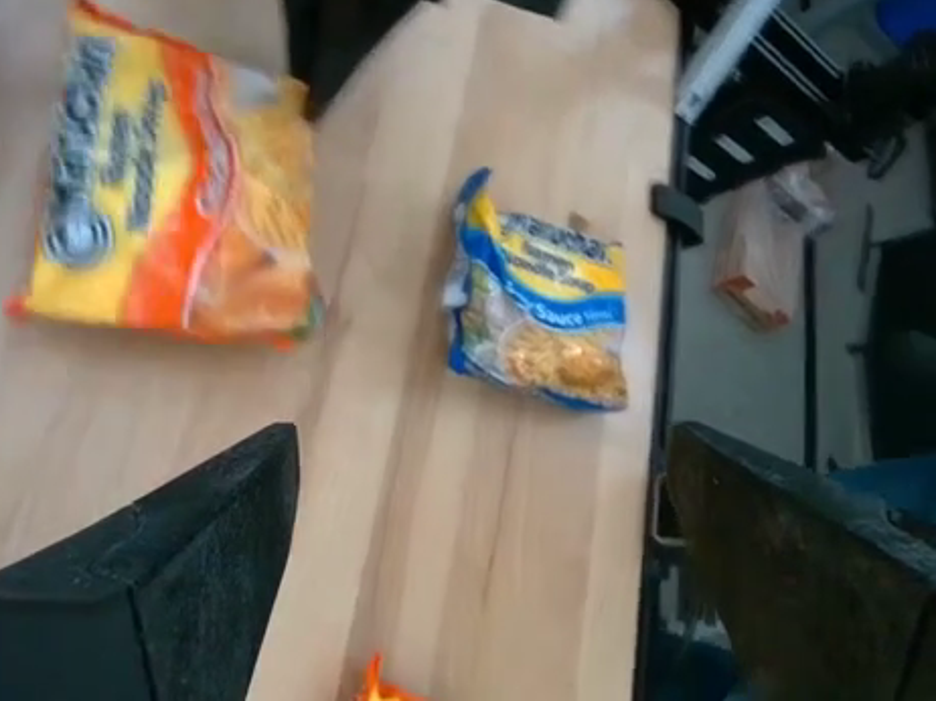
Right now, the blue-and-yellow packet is 245mm from the gripper tips.
